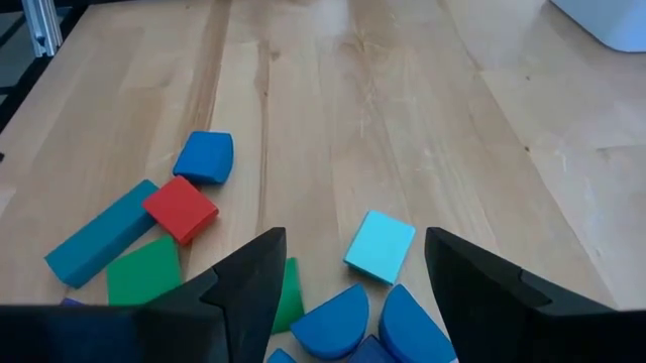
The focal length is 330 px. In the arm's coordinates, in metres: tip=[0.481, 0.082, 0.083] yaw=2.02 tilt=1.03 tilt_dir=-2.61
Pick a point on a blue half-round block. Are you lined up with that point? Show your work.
Blue half-round block: at (328, 331)
Going straight down, the gripper lands at: (361, 297)
Error right in the picture ≈ -0.016 m
Error up in the picture ≈ -0.015 m
Picture right, in the arm's axes = (cos(yaw), sin(yaw)) = (cos(2.02), sin(2.02)) = (-0.434, 0.901)
Picture up, in the arm's axes = (-sin(yaw), cos(yaw)) = (-0.901, -0.434)
Move = error right * picture right + error up * picture up = -0.016 * (-0.434, 0.901) + (-0.015) * (-0.901, -0.434) = (0.020, -0.008) m
Goal = tip + move = (0.481, 0.082) + (0.020, -0.008) = (0.501, 0.074) m
Length of the move = sqrt(0.020^2 + (-0.008)^2) = 0.022 m
Lined up (within 0.02 m)? 0.022 >= 0.02, so no
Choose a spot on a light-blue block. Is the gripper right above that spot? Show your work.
Light-blue block: at (375, 255)
Going straight down, the gripper lands at: (361, 297)
Error right in the picture ≈ 0.009 m
Error up in the picture ≈ 0.027 m
Picture right, in the arm's axes = (cos(yaw), sin(yaw)) = (cos(2.02), sin(2.02)) = (-0.434, 0.901)
Picture up, in the arm's axes = (-sin(yaw), cos(yaw)) = (-0.901, -0.434)
Move = error right * picture right + error up * picture up = 0.009 * (-0.434, 0.901) + 0.027 * (-0.901, -0.434) = (-0.028, -0.004) m
Goal = tip + move = (0.481, 0.082) + (-0.028, -0.004) = (0.453, 0.078) m
Length of the move = sqrt((-0.028)^2 + (-0.004)^2) = 0.028 m
Lined up (within 0.02 m)? 0.028 >= 0.02, so no
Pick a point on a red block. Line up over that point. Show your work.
Red block: at (180, 208)
Going straight down, the gripper lands at: (361, 297)
Error right in the picture ≈ -0.107 m
Error up in the picture ≈ 0.058 m
Picture right, in the arm's axes = (cos(yaw), sin(yaw)) = (cos(2.02), sin(2.02)) = (-0.434, 0.901)
Picture up, in the arm's axes = (-sin(yaw), cos(yaw)) = (-0.901, -0.434)
Move = error right * picture right + error up * picture up = -0.107 * (-0.434, 0.901) + 0.058 * (-0.901, -0.434) = (-0.006, -0.122) m
Goal = tip + move = (0.481, 0.082) + (-0.006, -0.122) = (0.475, -0.040) m
Length of the move = sqrt((-0.006)^2 + (-0.122)^2) = 0.122 m
Lined up before moving (within 0.02 m)? 0.122 >= 0.02, so no
